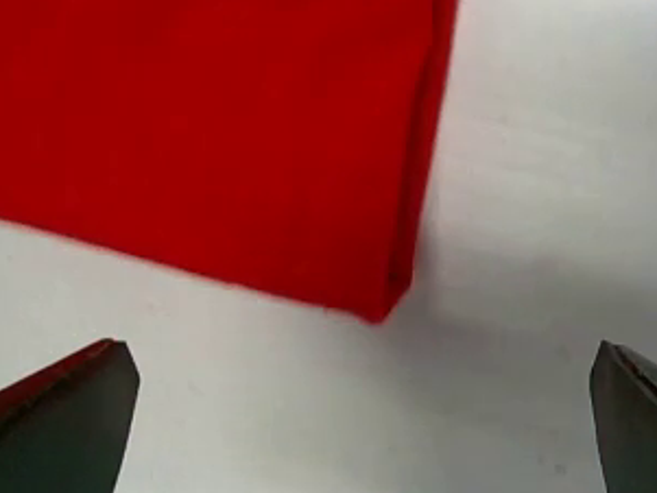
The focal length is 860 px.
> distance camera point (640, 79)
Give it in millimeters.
171 millimeters.
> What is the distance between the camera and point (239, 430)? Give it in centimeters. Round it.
25 centimeters.
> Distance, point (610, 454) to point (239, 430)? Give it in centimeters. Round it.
13 centimeters.
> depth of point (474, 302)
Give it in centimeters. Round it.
20 centimeters.
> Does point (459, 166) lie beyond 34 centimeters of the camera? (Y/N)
N.
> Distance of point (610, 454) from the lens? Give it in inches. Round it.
5 inches.
